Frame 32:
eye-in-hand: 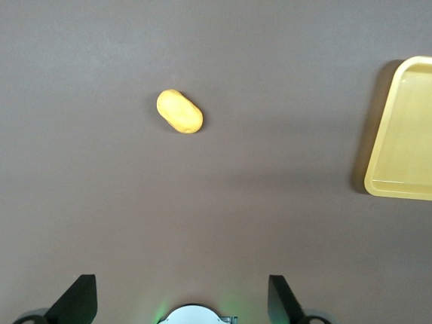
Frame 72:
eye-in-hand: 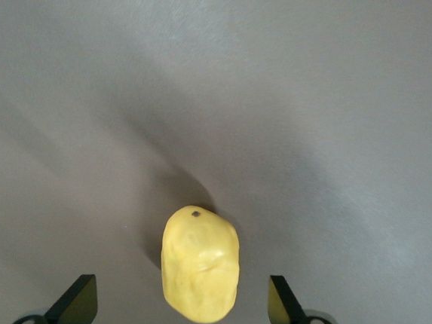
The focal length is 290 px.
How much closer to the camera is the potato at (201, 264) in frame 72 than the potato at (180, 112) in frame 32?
341 millimeters
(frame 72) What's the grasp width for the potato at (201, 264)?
47 millimeters
